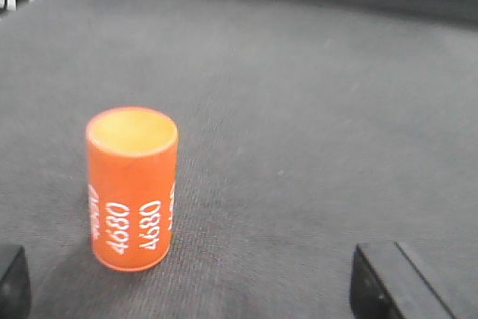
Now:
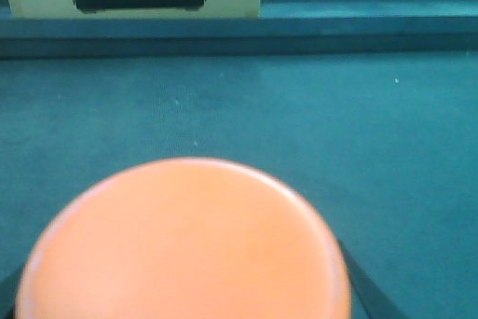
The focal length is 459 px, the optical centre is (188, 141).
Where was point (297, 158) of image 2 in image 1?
[448, 120]
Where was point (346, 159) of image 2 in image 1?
out of view
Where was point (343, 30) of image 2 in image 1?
out of view
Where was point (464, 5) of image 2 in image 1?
out of view
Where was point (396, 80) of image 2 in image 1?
out of view
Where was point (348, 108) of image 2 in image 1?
out of view
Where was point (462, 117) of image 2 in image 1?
out of view
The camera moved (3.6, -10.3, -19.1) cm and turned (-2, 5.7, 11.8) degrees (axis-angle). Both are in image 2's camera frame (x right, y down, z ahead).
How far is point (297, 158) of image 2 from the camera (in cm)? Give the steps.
Match in image 1: (448, 120)
Lens distortion: small
Corrected for the turn = (448, 120) rotated by (2, -5.7, -11.8) degrees = (381, 60)
Parallax in y = 60 - 158 = -98 px
Pixels from centre = 60 - 141 = -81 px
Depth = (focal length * move down - pixels from centre * move ahead) / parallax = (459 * (-10.3) - (-81) * (-19.1)) / (-98) = (-4727.7 - 1547.1) / (-98) = -6274.8 / (-98) = 64.0 cm
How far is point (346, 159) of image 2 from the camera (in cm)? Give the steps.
Match in image 1: out of view, so can't triangulate
Depth by eye ~ 64.2 cm
